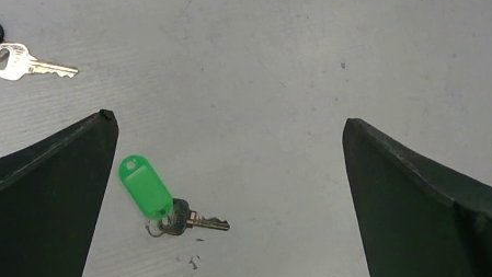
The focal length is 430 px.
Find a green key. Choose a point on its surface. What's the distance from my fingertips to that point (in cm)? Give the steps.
Where the fingertips would meet: pixel (227, 125), depth ≈ 14.9 cm
Green key: pixel (138, 175), depth ≈ 29.3 cm
Forward = object depth − fingertip depth = 29.3 − 14.9 = 14.4 cm
Right of the fingertips ≈ -6.6 cm
Down from the fingertips ≈ 5.1 cm
Total distance = √(forward² + right² + down²) = √(14.4² + (-6.6)² + 5.1²) = 16.6 cm
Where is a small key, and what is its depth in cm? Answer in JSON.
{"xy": [21, 62], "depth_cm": 28.4}
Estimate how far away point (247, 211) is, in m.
0.32
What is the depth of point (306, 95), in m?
0.36
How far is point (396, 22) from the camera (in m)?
0.40
